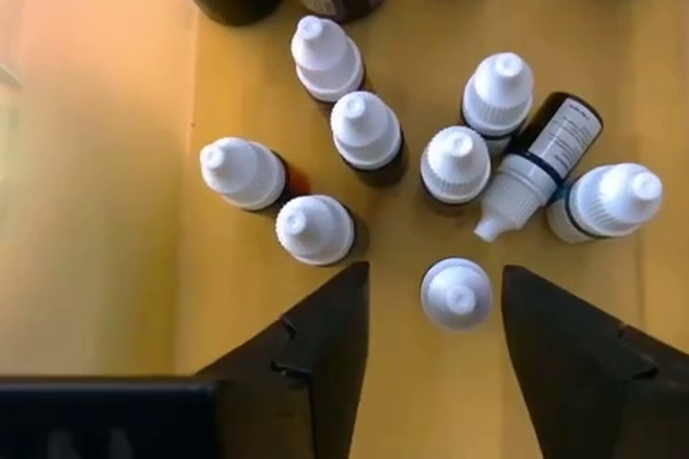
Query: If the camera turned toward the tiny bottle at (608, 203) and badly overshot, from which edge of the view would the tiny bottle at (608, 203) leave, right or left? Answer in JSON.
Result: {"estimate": "left"}
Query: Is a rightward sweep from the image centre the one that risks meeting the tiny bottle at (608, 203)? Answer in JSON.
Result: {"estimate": "yes"}
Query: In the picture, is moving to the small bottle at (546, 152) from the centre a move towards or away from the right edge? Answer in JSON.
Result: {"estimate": "towards"}
